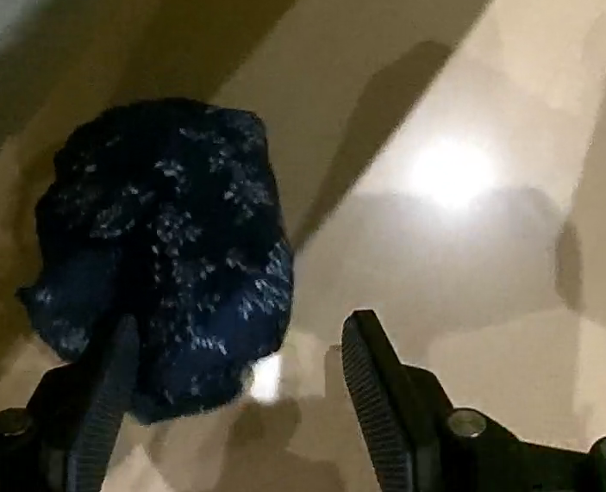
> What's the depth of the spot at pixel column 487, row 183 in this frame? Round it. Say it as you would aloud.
six inches
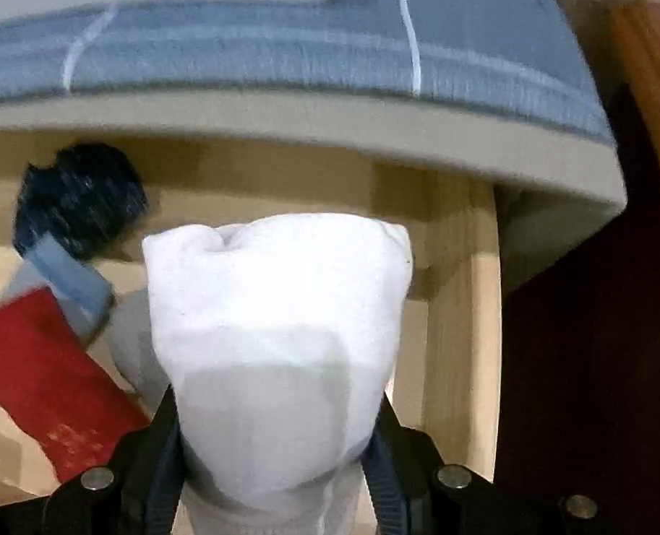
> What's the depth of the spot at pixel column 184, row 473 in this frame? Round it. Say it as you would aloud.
four inches
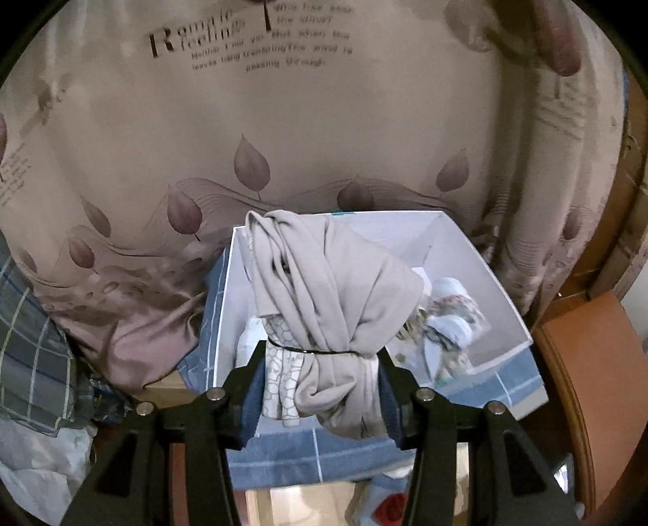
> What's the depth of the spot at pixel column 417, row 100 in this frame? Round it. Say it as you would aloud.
nine inches
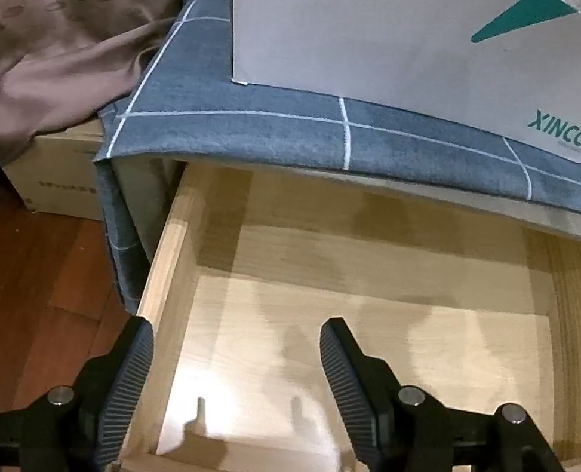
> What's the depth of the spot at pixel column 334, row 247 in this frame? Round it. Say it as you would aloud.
thirteen inches
